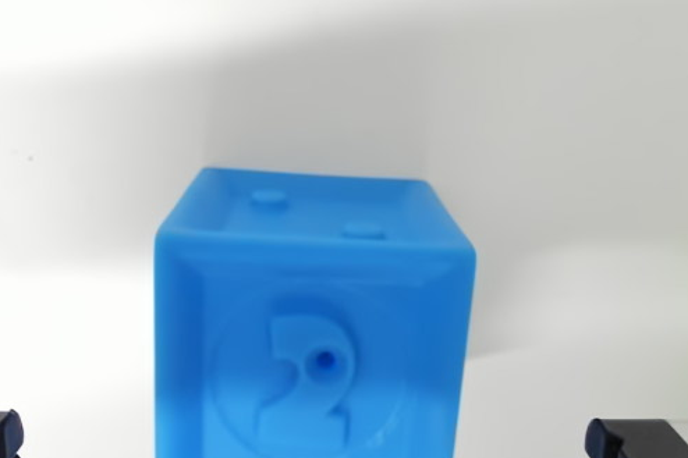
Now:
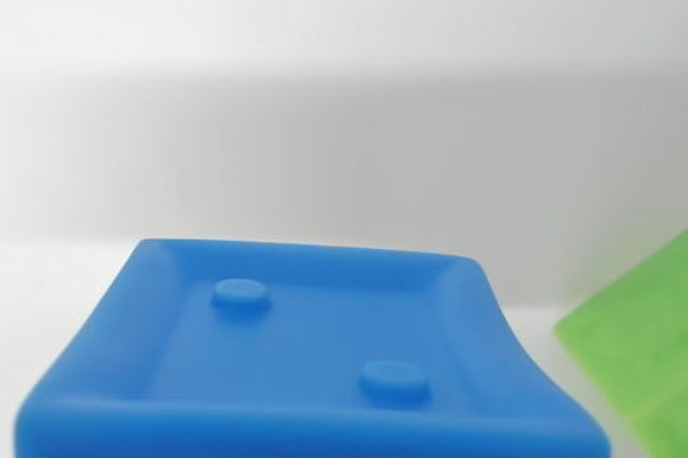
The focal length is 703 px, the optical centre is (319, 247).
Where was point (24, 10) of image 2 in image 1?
[47, 55]
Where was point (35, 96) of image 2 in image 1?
[74, 150]
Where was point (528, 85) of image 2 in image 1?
[640, 44]
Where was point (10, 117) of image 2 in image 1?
[50, 177]
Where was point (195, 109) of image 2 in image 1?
[254, 135]
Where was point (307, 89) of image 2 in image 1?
[379, 92]
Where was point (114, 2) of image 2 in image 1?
[147, 28]
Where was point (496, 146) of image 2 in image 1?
[609, 121]
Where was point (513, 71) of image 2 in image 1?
[620, 31]
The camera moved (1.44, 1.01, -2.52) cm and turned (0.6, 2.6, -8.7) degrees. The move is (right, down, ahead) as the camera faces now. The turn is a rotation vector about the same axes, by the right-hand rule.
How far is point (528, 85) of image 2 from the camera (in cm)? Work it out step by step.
Match in image 1: (640, 44)
Lens distortion: small
With the camera's turn undone = (640, 44) rotated by (-0.6, -2.6, 8.7) degrees = (627, 103)
Disparity in x = 627 − 528 = 99 px
Pixels from centre = 627 − 319 = 308 px
Depth = (focal length × move right − pixels from centre × move ahead) ÷ disparity = (703 × 1.44 − 308 × (-2.52)) ÷ 99 = (1012.32 − (-776.16)) ÷ 99 = 1788.48 ÷ 99 = 18.1 cm
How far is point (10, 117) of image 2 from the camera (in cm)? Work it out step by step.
Match in image 1: (50, 177)
Lens distortion: small
With the camera's turn undone = (50, 177) rotated by (-0.6, -2.6, 8.7) degrees = (27, 140)
Disparity in y = 140 − 117 = 23 px
Pixels from centre = 140 − 247 = -107 px
Depth = (focal length × move down − pixels from centre × move ahead) ÷ disparity = (703 × 1.01 − (-107) × (-2.52)) ÷ 23 = (710.03 − 269.64) ÷ 23 = 440.39 ÷ 23 = 19.1 cm
